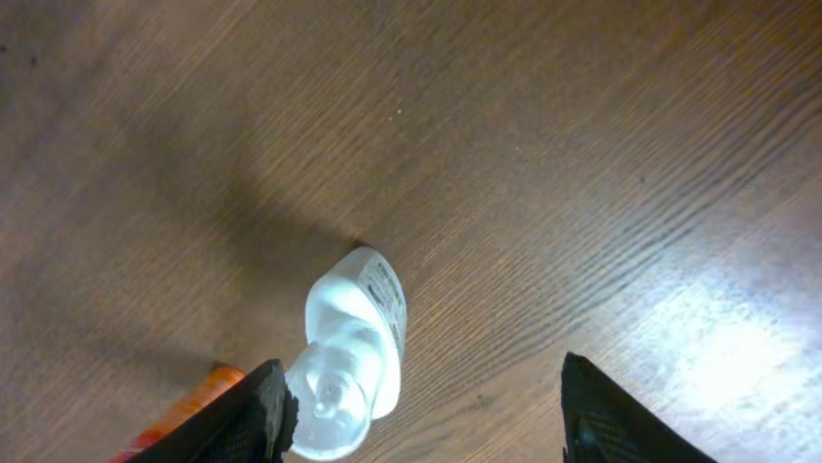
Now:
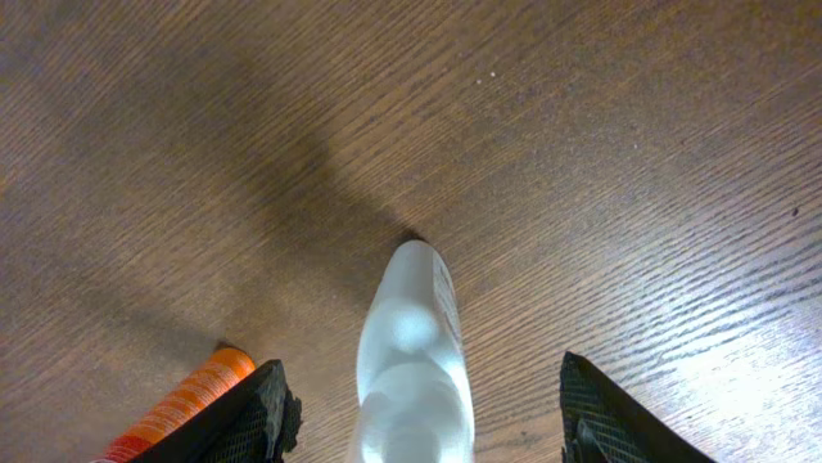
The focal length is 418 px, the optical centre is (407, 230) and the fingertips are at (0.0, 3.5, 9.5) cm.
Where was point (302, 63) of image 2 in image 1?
[253, 125]
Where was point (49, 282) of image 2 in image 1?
[60, 336]
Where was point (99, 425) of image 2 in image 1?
[111, 454]
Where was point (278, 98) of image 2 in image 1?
[237, 154]
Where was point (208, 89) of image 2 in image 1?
[183, 153]
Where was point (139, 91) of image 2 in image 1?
[125, 164]
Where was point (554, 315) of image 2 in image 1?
[483, 291]
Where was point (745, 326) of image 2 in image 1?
[632, 273]
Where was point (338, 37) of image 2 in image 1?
[278, 101]
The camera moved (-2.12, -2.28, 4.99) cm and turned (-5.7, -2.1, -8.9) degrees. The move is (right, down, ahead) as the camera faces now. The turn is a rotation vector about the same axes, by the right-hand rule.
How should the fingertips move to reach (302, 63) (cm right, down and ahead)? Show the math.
Same point in image 1: (253, 125)
Lens distortion: small
Without the rotation = (253, 125) rotated by (5.7, 2.1, 8.9) degrees = (287, 59)
Parallax in x = 287 - 302 = -15 px
Pixels from centre = 287 - 407 = -120 px
Depth = (focal length · move right - pixels from centre · move ahead) / parallax = (418 · (-2.12) - (-120) · 4.99) / (-15) = (-886.16 - (-598.8)) / (-15) = -287.36 / (-15) = 19.2 cm
Right of the camera = (x - centre x) · depth / focal length = (302 - 407) · 19.2 / 418 = -4.8 cm
Down from the camera = (y - centre y) · depth / focal length = (63 - 230) · 19.2 / 418 = -7.7 cm
Offset = (right, down, depth) - fingertips = (-4.8, -7.7, 19.2) - (0.0, 3.5, 9.5) = (-4.8, -11.2, 9.7) cm
Between the fingers? no
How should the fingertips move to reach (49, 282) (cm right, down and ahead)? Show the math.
Same point in image 1: (60, 336)
Lens distortion: small
Without the rotation = (60, 336) rotated by (5.7, 2.1, 8.9) degrees = (81, 239)
Parallax in y = 239 - 282 = -43 px
Pixels from centre = 239 - 230 = 9 px
Depth = (focal length · move down - pixels from centre · move ahead) / parallax = (418 · (-2.28) - 9 · 4.99) / (-43) = (-953.04 - 44.91) / (-43) = -997.95 / (-43) = 23.2 cm
Right of the camera ≈ -20.1 cm
Down from the camera ≈ 2.9 cm
Offset = (right, down, depth) - fingertips = (-20.1, 2.9, 23.2) - (0.0, 3.5, 9.5) = (-20.1, -0.6, 13.7) cm
Between the fingers? no
